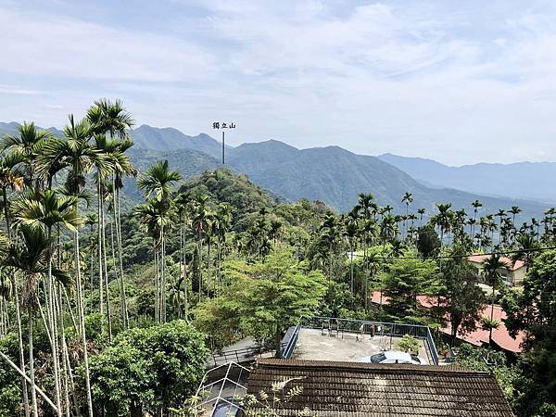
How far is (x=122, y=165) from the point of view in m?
18.2

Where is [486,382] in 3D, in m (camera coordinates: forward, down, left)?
(12.45, 4.86, -5.82)

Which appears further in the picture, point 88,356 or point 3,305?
point 3,305

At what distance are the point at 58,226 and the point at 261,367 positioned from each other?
742 centimetres

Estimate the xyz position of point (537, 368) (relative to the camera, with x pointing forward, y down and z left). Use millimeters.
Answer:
(17906, 6432, -10421)

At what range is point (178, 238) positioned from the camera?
244 ft

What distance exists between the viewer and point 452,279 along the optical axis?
110 ft

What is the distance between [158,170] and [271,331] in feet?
33.8

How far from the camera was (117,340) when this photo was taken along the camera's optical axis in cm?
1855

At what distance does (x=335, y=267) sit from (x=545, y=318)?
3351 cm

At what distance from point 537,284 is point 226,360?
18278mm

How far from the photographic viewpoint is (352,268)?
44000 millimetres

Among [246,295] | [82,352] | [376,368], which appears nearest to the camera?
[376,368]

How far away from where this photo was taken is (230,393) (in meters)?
22.2

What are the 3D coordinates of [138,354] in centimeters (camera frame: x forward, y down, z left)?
(1738, 570, 544)

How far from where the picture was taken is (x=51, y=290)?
13281 mm

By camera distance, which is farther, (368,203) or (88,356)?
(368,203)

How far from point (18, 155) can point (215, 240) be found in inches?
1363

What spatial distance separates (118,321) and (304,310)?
57.8ft

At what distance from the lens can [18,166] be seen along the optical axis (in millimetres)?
15758

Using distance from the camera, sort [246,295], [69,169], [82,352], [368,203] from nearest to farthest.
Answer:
[69,169] < [82,352] < [246,295] < [368,203]

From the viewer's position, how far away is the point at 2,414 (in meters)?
15.9
